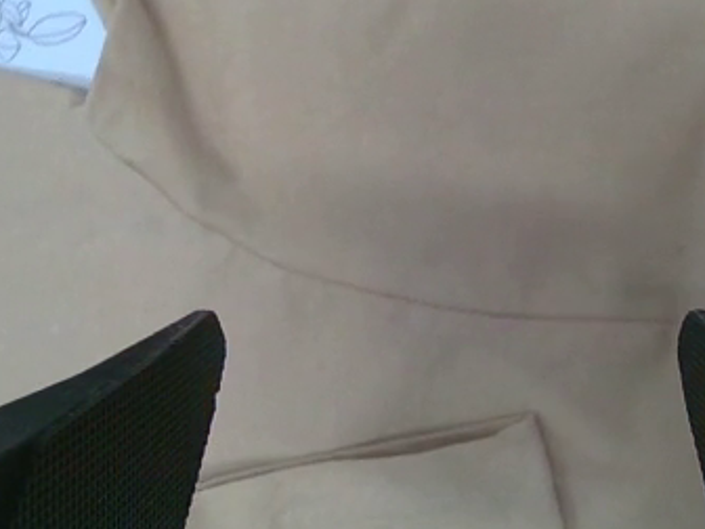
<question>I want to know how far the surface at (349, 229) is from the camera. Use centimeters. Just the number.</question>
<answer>23.3</answer>
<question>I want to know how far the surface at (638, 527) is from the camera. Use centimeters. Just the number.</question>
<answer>21.9</answer>
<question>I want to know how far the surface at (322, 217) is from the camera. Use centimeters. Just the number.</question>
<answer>23.5</answer>
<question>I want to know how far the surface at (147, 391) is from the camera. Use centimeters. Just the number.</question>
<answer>12.0</answer>
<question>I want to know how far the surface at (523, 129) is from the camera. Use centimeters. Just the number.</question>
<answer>21.0</answer>
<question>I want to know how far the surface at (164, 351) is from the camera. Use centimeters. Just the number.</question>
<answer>12.7</answer>
